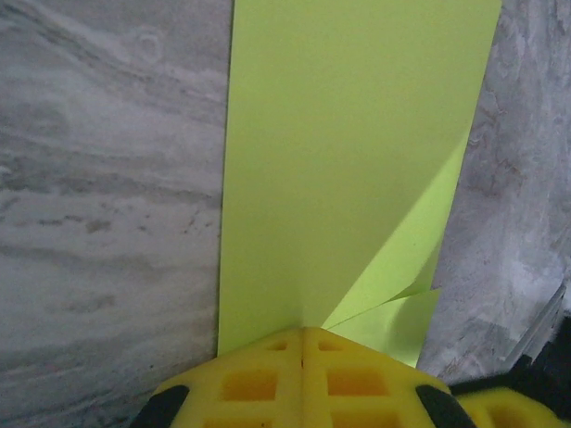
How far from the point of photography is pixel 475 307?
8.23 inches

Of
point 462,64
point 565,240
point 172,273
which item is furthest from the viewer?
point 565,240

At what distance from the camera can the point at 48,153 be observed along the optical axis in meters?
0.046

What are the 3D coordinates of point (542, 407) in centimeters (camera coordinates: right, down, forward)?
(7.5, 5.6, 10.3)

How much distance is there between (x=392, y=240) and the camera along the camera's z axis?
113mm

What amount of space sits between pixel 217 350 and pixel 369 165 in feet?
0.188

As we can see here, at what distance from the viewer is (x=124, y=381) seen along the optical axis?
62 millimetres

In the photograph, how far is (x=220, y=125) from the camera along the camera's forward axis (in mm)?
61

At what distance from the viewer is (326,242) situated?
90 mm

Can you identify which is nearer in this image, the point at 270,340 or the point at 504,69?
the point at 270,340

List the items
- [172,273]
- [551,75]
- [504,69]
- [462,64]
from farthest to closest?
[551,75]
[504,69]
[462,64]
[172,273]

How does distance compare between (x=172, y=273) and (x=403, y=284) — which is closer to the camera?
(x=172, y=273)

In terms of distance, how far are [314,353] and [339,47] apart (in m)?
0.064

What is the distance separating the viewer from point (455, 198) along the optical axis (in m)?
0.141

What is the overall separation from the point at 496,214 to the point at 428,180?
9.2 centimetres

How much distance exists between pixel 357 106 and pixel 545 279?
409mm

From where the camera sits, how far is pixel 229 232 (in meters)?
0.069

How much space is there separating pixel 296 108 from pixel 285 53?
0.034 ft

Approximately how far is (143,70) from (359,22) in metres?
0.049

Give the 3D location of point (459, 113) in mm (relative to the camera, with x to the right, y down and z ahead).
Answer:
(60, -34, 122)

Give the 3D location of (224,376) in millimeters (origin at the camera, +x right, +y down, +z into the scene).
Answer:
(-11, 31, 69)

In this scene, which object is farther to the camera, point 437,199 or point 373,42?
point 437,199

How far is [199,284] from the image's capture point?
0.067m
